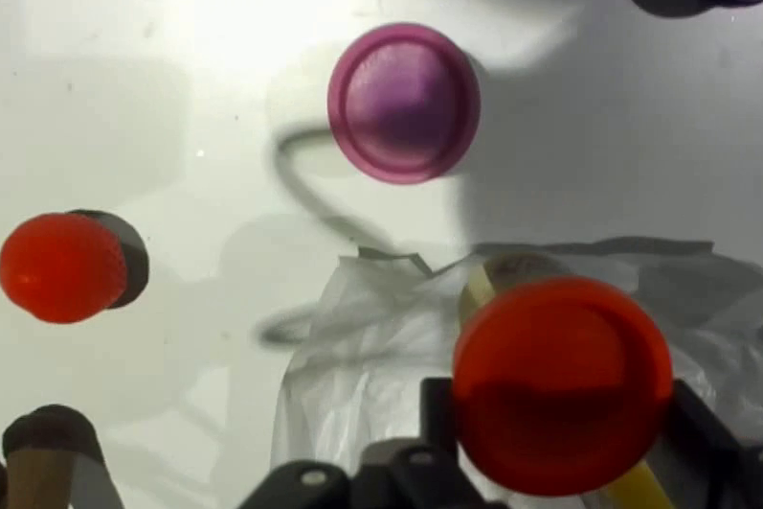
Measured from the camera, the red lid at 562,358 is 15 cm away.
